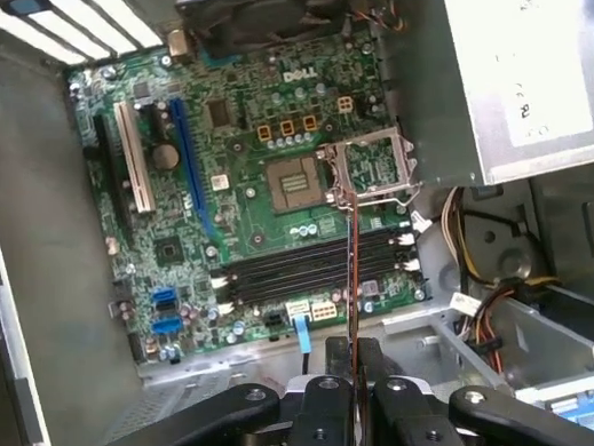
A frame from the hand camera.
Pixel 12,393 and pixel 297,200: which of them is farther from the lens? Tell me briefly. From the camera's viewpoint, the farther of pixel 12,393 and pixel 297,200 is pixel 297,200.
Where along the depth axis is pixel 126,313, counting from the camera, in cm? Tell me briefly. Relative to the camera, pixel 126,313 sits at a depth of 36.3 centimetres.
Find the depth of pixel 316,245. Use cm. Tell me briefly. Pixel 316,245 appears at a camera distance of 36.0 centimetres.
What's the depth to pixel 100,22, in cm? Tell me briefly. The camera sees pixel 100,22 at a depth of 29.4 centimetres.
